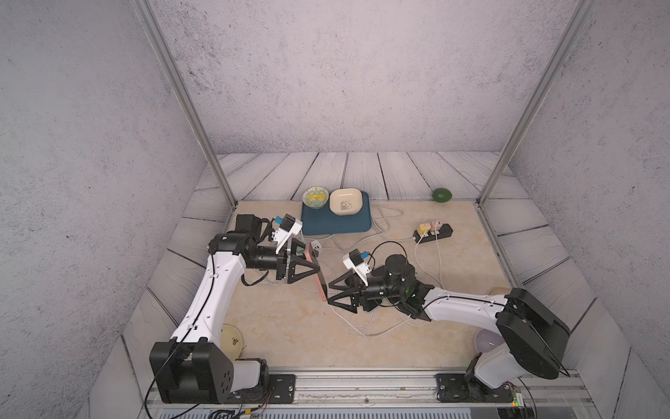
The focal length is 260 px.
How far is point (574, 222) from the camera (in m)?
0.778
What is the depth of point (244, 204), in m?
1.236
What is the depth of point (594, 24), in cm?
70.8
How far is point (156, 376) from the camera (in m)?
0.396
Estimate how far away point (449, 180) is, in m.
1.192
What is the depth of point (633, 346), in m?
0.625
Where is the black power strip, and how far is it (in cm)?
(445, 230), 109.0 cm
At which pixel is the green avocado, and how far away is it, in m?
(439, 195), 1.210 m
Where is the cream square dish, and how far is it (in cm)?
(342, 201), 119.3 cm
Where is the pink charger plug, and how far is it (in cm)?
(437, 225), 104.9 cm
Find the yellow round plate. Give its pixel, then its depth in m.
(230, 341), 0.827 m
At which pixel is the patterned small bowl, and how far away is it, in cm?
(314, 197), 121.0 cm
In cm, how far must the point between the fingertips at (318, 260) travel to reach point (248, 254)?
17.6
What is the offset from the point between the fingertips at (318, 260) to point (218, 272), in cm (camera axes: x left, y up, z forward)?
16.9, 0.4, -17.4
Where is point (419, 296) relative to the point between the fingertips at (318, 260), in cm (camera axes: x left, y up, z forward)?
-24.7, -8.2, -3.3
